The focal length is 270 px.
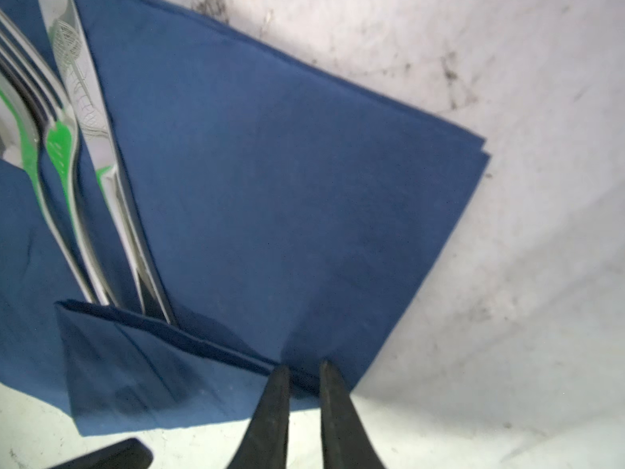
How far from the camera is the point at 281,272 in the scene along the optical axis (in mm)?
90

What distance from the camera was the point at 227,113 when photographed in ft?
0.27

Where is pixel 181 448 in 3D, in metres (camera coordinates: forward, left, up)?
(0.129, 0.063, -0.096)

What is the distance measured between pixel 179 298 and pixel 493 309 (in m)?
0.11

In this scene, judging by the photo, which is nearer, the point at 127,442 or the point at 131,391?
the point at 127,442

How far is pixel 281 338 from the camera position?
96 mm

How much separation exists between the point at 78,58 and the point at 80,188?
45mm

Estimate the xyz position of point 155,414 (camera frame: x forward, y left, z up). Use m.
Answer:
(0.117, 0.069, -0.074)

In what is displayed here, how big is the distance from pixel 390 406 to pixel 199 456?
0.316ft

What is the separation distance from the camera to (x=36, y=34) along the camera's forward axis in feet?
0.31

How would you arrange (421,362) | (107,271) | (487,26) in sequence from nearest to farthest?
(487,26), (421,362), (107,271)

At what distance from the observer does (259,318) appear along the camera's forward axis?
9.6 centimetres

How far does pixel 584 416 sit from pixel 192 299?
0.13m

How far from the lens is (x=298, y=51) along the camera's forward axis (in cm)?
7.6

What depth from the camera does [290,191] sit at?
83 millimetres

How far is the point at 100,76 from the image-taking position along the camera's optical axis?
9.2 cm

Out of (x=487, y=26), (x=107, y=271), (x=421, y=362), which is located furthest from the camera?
(x=107, y=271)

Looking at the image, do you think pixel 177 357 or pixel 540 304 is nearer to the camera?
pixel 540 304

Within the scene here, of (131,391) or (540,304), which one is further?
(131,391)

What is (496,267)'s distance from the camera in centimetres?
7.7

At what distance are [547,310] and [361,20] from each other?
0.09 metres

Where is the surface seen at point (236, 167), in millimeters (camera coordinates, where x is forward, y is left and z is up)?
(85, 25, 21)

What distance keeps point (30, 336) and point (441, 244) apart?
0.20 meters
